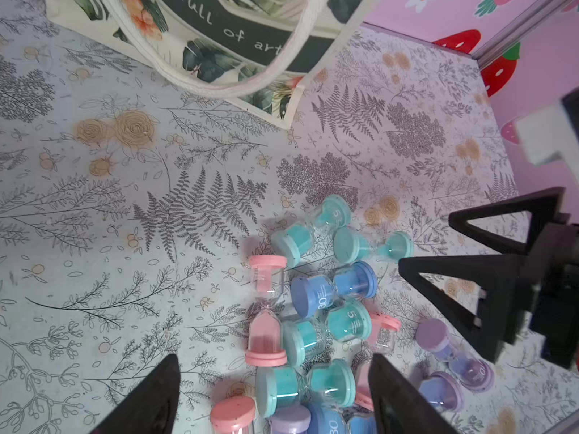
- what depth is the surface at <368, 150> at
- It's about 40.0 cm away.
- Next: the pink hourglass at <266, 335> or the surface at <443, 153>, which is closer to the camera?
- It looks like the pink hourglass at <266, 335> is nearer.
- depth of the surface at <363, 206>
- It's 36.9 cm away.
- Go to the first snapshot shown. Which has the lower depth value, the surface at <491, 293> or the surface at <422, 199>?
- Looks like the surface at <491, 293>.
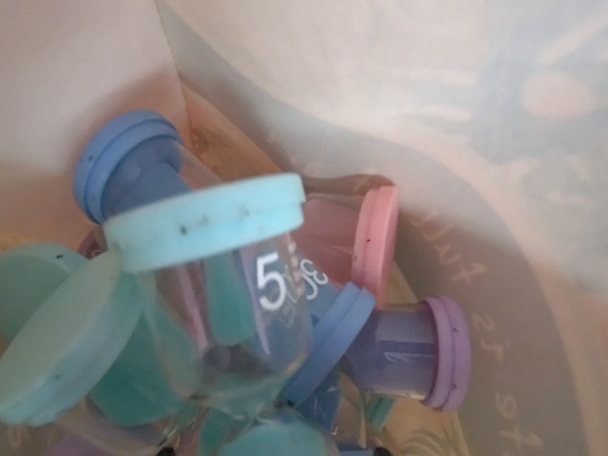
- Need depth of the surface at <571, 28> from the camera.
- I'd estimate 6.7 cm.
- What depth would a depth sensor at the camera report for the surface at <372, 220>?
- That's 11.4 cm.
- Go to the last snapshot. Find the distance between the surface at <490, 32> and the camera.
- It's 7.4 cm away.
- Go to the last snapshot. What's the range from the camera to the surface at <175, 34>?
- 11.3 cm from the camera.
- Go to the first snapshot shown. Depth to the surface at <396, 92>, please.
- Looks like 46.3 cm.
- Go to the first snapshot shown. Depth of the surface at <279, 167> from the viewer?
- That's 32.9 cm.
